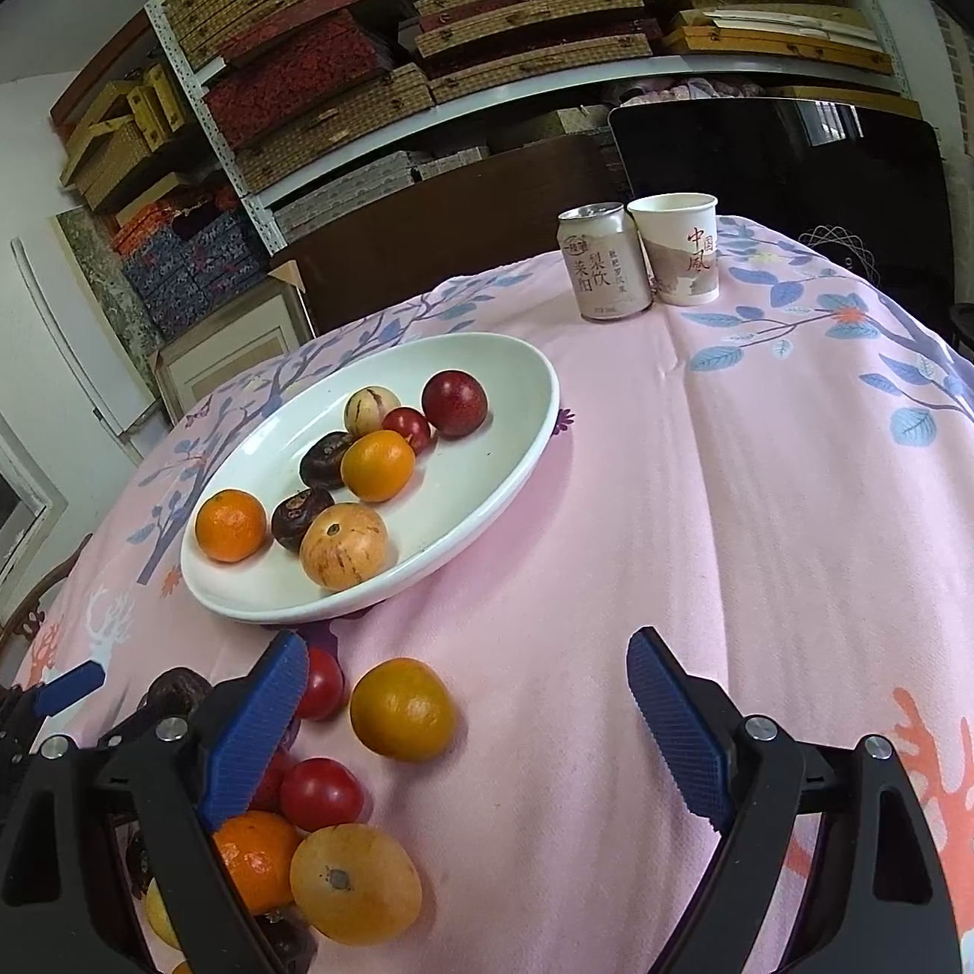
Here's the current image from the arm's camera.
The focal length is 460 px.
- If paint floods the photo upward from the bottom, does the paper cup stay clear of it longer than the red apple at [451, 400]? Answer in JSON.
- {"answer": "yes"}
- If someone said the red tomato at [318, 796] is farther from the camera than the red apple, would they be right or wrong? Answer in JSON.
- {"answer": "wrong"}
- To push the red tomato at [318, 796] off the farther of the photo's left and right edges, which side of it do I poke, left or right? Answer in JSON.
- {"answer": "left"}
- On a slide of this picture viewed from its printed side, which way from the red apple is the paper cup, right or left? Answer in JSON.
- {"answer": "right"}
- First claim: the red tomato at [318, 796] is closer to the camera than the paper cup. Second claim: the paper cup is closer to the camera than the red tomato at [318, 796]. Which should be accepted, the first claim or the second claim? Answer in JSON.
- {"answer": "the first claim"}
- To swap the paper cup and the dark purple fruit at [298, 511], which way should someone at the camera slide the paper cup, right or left? Answer in JSON.
- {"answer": "left"}
